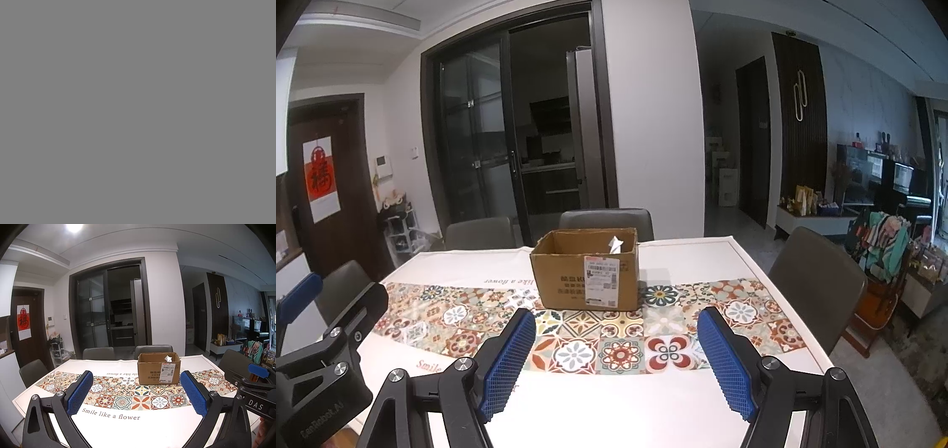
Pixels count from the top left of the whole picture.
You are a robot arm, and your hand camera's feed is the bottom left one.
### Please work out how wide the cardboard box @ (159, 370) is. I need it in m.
0.231 m

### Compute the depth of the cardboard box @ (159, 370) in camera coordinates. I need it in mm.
544 mm

